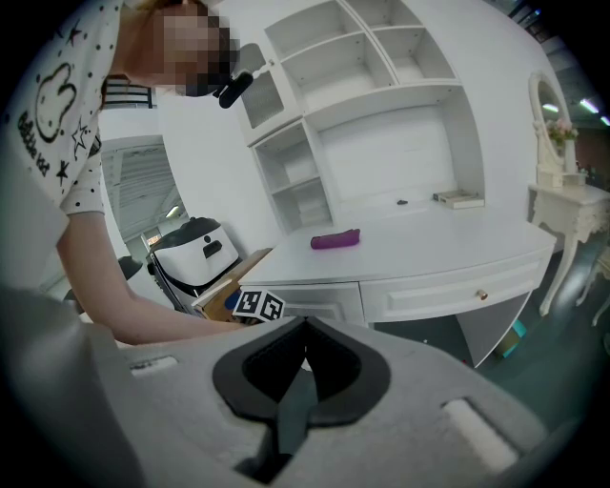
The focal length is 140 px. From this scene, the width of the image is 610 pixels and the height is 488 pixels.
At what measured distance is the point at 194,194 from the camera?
115.7 centimetres

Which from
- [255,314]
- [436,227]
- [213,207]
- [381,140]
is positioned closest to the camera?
[255,314]

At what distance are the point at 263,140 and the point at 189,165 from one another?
107.4 cm

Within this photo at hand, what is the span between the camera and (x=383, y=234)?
0.434 m

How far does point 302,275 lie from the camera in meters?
0.377

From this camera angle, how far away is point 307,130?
48.2cm

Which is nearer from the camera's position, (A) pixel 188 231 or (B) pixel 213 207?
(A) pixel 188 231

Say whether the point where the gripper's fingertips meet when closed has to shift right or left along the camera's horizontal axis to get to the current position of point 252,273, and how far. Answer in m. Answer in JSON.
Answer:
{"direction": "left", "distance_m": 0.189}

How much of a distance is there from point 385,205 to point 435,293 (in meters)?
0.577

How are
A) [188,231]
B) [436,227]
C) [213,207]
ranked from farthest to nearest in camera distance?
[213,207]
[188,231]
[436,227]

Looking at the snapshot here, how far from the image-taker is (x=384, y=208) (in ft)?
2.217

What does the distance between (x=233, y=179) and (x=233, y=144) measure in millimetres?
253

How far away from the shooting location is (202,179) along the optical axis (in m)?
1.041

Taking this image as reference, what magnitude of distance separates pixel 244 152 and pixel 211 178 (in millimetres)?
429

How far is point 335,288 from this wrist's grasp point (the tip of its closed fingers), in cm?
24.6

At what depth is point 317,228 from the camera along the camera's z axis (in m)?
0.712

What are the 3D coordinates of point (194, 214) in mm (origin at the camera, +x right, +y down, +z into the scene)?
(-1182, -320, 1279)

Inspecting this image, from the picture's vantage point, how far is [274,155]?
713 mm

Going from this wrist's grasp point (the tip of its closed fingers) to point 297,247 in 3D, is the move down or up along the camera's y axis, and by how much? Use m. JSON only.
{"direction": "up", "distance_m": 0.044}

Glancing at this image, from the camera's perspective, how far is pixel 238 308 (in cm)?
27.0

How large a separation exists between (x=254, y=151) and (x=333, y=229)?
0.520 metres

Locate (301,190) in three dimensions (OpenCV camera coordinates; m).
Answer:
(-0.033, -0.334, 0.840)

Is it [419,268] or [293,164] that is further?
[293,164]

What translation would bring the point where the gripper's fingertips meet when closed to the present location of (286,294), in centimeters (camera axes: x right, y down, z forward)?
(-5.2, 8.9, 29.0)

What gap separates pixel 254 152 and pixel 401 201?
0.762 metres

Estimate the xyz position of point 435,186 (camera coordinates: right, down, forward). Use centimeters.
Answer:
(67.0, -30.9, 57.6)

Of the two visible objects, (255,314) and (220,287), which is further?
(220,287)
